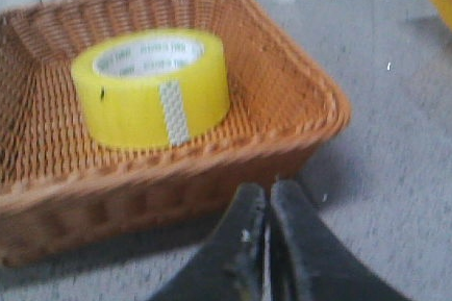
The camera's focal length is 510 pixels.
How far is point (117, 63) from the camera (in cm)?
40.2
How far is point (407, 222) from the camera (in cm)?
29.5
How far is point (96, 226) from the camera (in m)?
0.280
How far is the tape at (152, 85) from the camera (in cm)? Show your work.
Physical span ~ 10.3 cm
Edge pixels: (79, 102), (226, 76)
Span in pixels = sqrt((226 - 79)**2 + (102 - 76)**2) = 149 px
Depth = focal length * physical span / span in pixels = 510 * 10.3 / 149 = 35.3 cm
